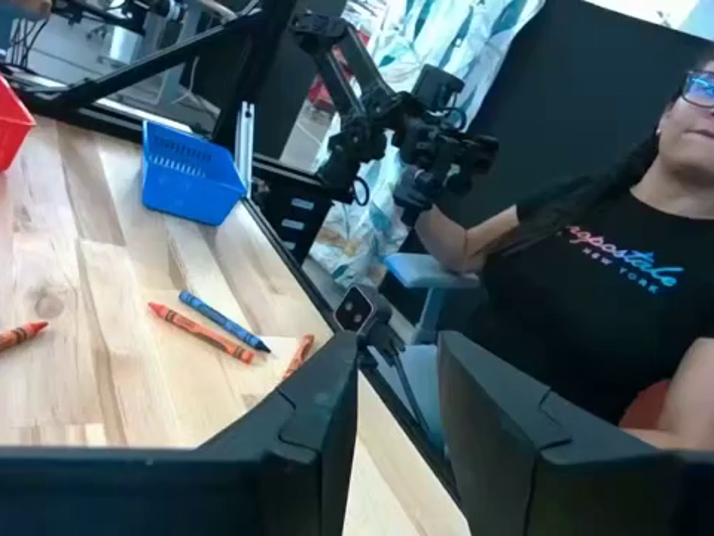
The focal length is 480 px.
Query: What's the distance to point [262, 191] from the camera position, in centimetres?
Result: Approximately 82.5 cm
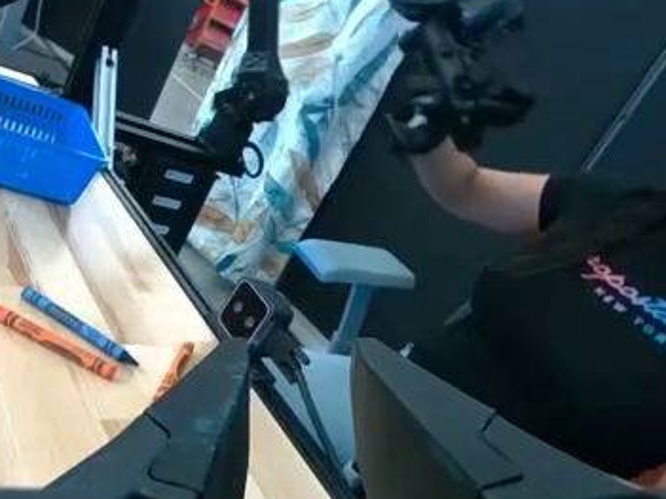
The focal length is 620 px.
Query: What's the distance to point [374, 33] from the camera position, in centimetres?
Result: Approximately 227.2 cm
